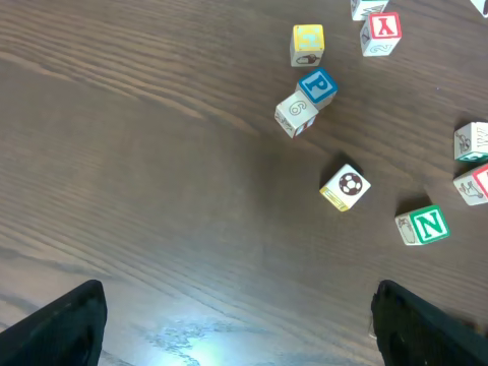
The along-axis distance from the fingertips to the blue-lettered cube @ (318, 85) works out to 10.4 in.
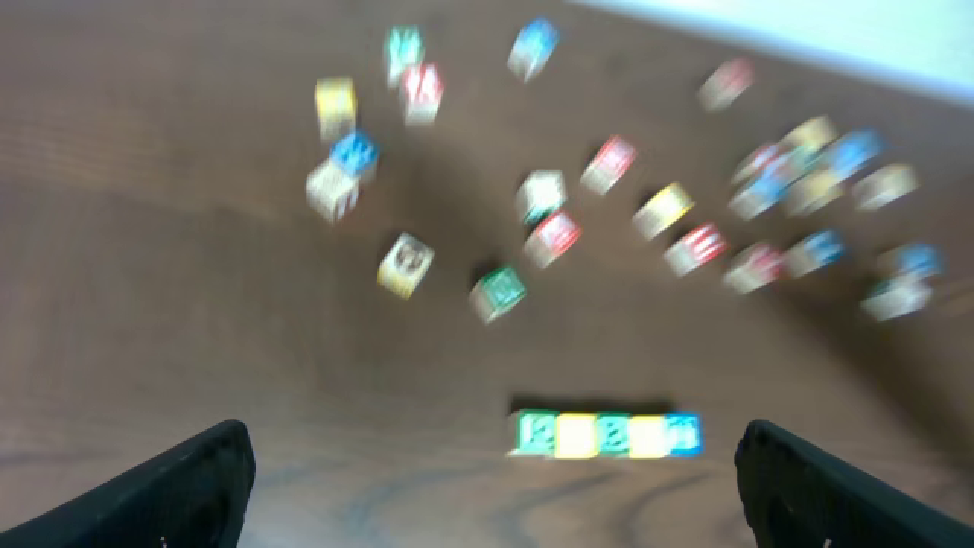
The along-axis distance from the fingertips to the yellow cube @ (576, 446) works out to 7.9 in.
